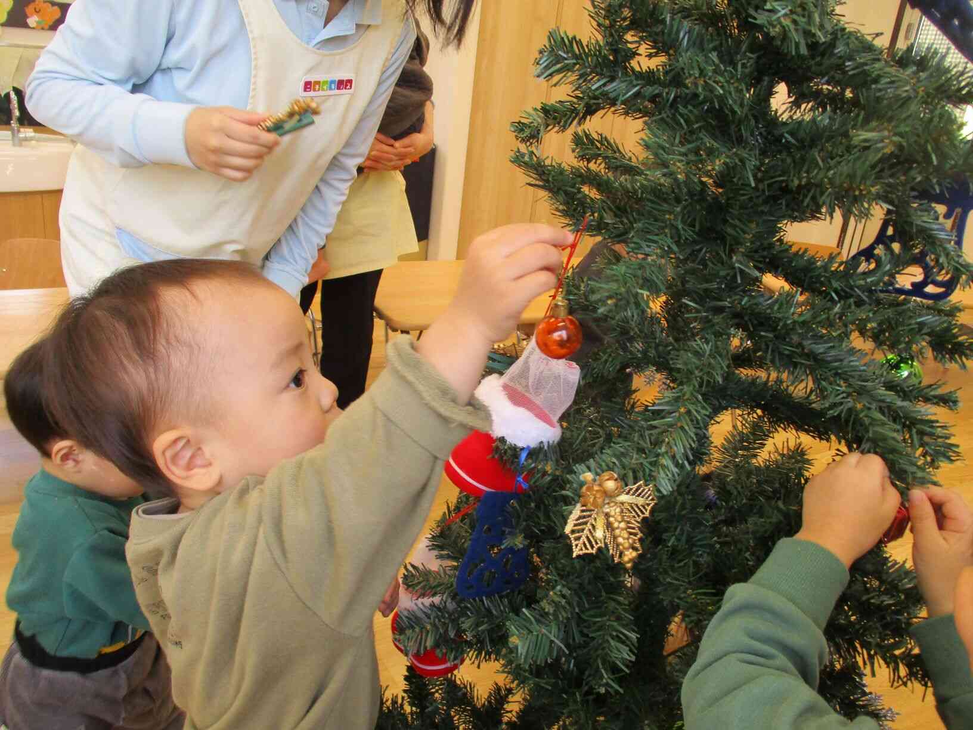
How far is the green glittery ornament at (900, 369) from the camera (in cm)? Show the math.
Edge pixels: (882, 362), (922, 371)
True size ≈ 3.6 cm
Size in pixels = √((922 - 882)² + (371 - 362)²) = 41 px
Focal length ≈ 730 px
Depth = focal length × true size / size in pixels = 730 × 3.6 / 41 = 64.1 cm
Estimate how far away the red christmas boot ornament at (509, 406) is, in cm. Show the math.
Edge pixels: (534, 341), (471, 495)
True size ≈ 14.8 cm
Size in pixels = √((534 - 471)² + (495 - 341)²) = 166 px
Depth = focal length × true size / size in pixels = 730 × 14.8 / 166 = 65.1 cm
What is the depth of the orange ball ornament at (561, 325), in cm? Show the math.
Edge pixels: (558, 299), (558, 360)
True size ≈ 4.8 cm
Size in pixels = 360 - 299 = 61 px
Depth = focal length × true size / size in pixels = 730 × 4.8 / 61 = 57.4 cm
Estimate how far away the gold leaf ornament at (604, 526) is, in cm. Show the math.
Edge pixels: (610, 471), (585, 555)
True size ≈ 6.6 cm
Size in pixels = √((610 - 585)² + (555 - 471)²) = 88 px
Depth = focal length × true size / size in pixels = 730 × 6.6 / 88 = 54.8 cm
